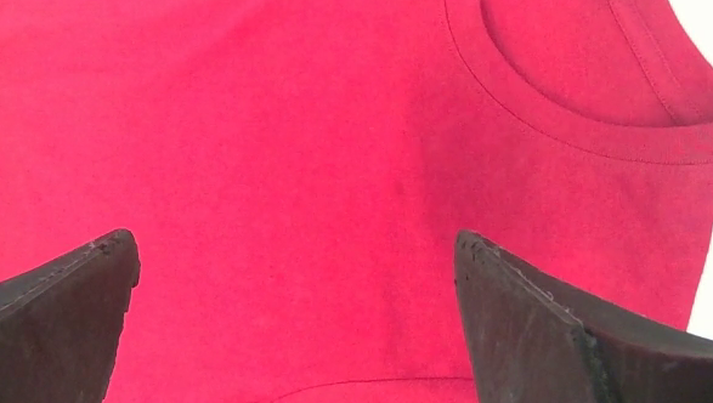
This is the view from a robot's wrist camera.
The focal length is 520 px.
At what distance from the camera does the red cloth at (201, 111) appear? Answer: 31.6 cm
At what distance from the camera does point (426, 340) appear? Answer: 27.3 cm
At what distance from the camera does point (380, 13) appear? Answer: 28.2 cm
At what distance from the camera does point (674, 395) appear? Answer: 6.0 cm
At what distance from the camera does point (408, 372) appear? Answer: 27.6 cm
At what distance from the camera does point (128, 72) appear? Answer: 33.3 cm
